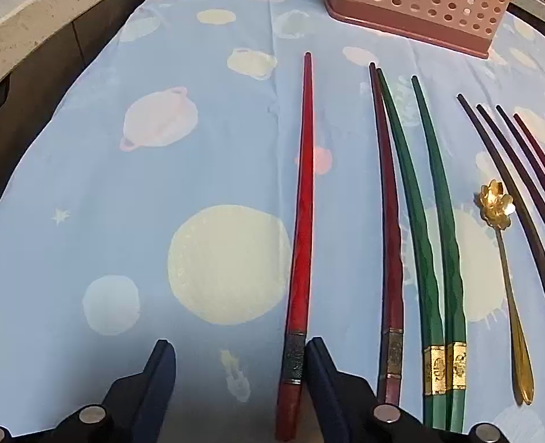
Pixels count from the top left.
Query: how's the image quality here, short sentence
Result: The image is well lit and clear enough to make out the objects.
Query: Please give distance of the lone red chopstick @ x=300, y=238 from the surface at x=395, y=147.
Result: About 0.088m.
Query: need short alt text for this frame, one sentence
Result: A robot gripper hovers over chopsticks laid out on a light blue polka-dot cloth.
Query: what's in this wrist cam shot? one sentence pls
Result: Several red, green and dark chopsticks and a gold-colored utensil with a flower-shaped end lie on a pale blue polka-dot surface, with black gripper fingers at the bottom and part of a pinkish-brown container at the top.
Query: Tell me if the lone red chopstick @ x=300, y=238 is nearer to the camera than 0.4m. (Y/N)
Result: Y.
